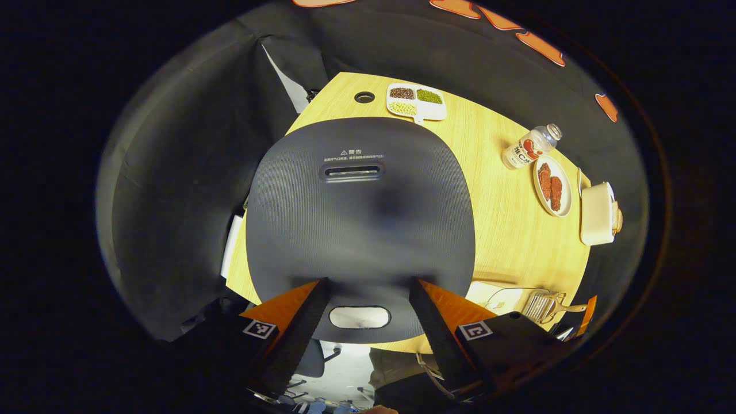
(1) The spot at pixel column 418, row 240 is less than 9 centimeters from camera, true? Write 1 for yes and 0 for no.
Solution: 0
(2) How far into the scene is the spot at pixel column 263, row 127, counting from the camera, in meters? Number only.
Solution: 0.805
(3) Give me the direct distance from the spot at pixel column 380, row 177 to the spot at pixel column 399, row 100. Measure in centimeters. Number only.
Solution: 40.2
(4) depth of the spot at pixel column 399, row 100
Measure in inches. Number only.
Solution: 15.8
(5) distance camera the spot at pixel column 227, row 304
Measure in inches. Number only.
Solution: 20.5
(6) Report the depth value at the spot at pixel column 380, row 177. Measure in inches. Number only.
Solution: 5.8
